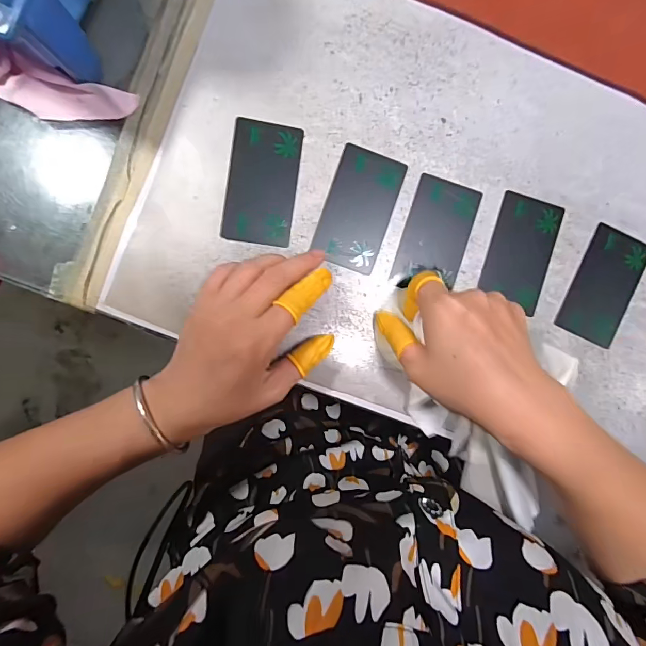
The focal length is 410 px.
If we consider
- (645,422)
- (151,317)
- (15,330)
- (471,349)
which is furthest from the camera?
(15,330)

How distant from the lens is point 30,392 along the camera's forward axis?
3.513 ft

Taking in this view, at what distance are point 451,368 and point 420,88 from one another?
20.9cm

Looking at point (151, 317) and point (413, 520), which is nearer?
point (413, 520)

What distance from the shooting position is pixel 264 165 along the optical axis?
0.975 ft

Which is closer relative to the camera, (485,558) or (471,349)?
(485,558)

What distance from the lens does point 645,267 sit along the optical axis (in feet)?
1.053

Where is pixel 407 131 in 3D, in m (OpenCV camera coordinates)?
(0.062, -0.141, 0.304)

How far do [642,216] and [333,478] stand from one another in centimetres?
32.6

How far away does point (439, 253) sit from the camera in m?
0.307

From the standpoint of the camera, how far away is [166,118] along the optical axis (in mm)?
292

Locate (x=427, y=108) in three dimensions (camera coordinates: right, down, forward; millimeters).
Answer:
(77, -159, 304)

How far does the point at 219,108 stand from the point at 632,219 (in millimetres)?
322

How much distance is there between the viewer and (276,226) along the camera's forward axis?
29.9 centimetres

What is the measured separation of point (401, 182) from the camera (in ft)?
1.001

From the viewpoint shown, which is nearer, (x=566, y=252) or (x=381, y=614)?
(x=381, y=614)

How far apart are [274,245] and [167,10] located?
181 millimetres

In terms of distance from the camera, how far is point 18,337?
105.0 cm

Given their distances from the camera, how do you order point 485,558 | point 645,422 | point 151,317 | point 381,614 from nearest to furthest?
1. point 381,614
2. point 485,558
3. point 151,317
4. point 645,422

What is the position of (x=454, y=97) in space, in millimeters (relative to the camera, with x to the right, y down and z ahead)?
(98, -167, 306)

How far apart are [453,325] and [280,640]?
0.563 ft

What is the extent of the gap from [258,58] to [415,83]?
115 mm

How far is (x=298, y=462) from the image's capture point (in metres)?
0.372
